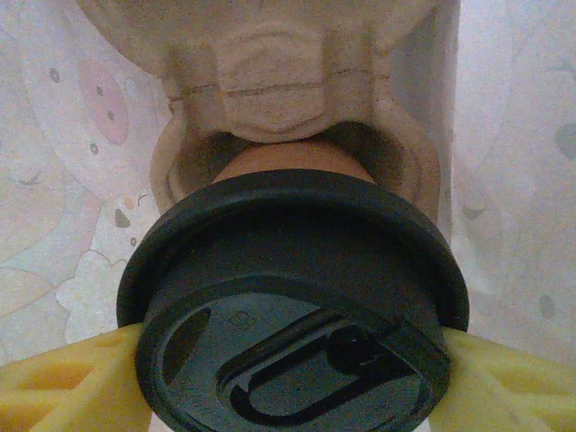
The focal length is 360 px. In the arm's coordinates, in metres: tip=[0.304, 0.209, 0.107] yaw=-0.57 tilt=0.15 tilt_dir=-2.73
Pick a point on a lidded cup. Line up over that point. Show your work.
Lidded cup: at (297, 261)
Spot straight below the gripper: (291, 342)
Gap right in the image ≈ 0.002 m
Gap up in the image ≈ 0.036 m
Image right, in the arm's axes = (cos(yaw), sin(yaw)) = (cos(-0.57), sin(-0.57)) = (0.842, -0.540)
Image up, in the arm's axes = (-sin(yaw), cos(yaw)) = (0.540, 0.842)
Move = gap right × image right + gap up × image up = 0.002 × (0.842, -0.540) + 0.036 × (0.540, 0.842) = (0.021, 0.029) m
New position = tip + move = (0.304, 0.209) + (0.021, 0.029) = (0.325, 0.238) m
Distance to move = √(0.021² + 0.029²) = 0.036 m
Lined up to begin with (within 0.02 m)? 0.036 ≥ 0.02, so no
